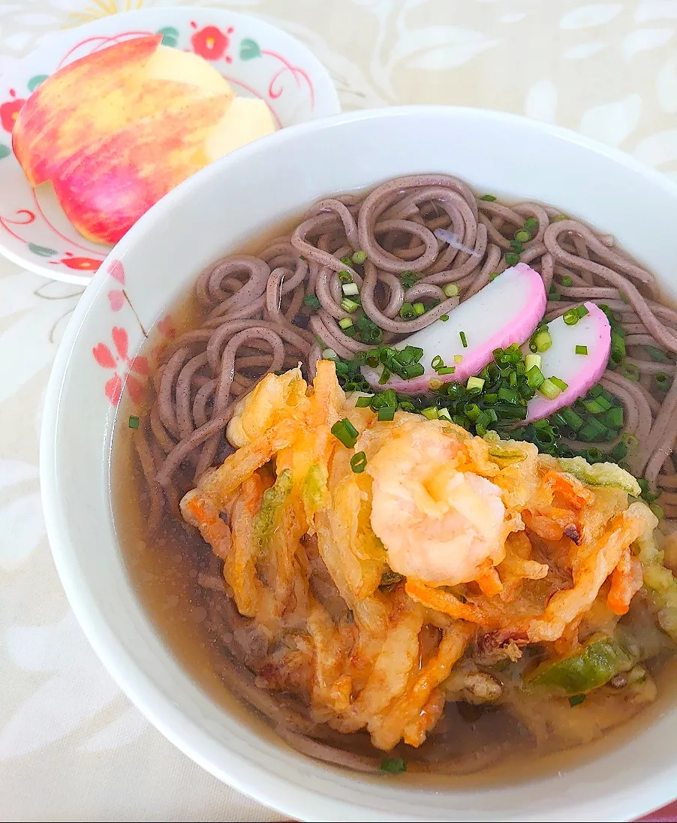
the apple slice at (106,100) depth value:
29.0 cm
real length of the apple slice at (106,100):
6.8 cm
